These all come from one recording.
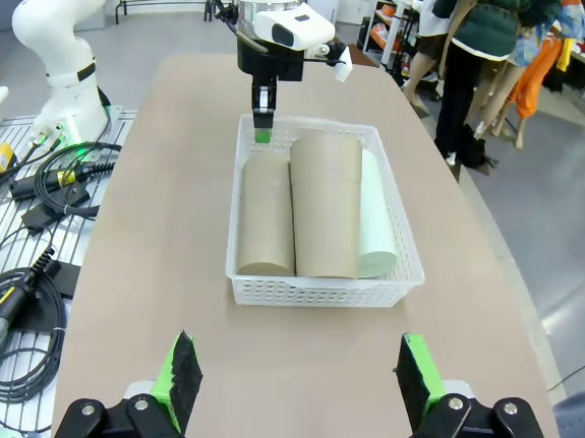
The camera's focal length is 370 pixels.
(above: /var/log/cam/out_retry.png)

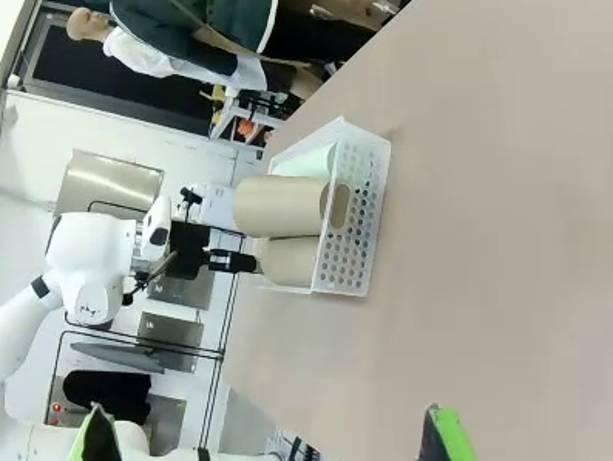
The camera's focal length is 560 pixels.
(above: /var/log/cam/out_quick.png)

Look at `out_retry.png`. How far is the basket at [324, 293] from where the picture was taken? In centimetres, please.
39.0

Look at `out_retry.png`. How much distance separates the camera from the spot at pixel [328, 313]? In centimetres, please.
42.1

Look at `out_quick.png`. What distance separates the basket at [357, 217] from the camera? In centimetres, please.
65.1

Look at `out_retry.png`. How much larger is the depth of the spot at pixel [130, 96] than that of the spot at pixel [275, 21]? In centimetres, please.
182.5

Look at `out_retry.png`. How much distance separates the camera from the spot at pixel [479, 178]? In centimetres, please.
213.1

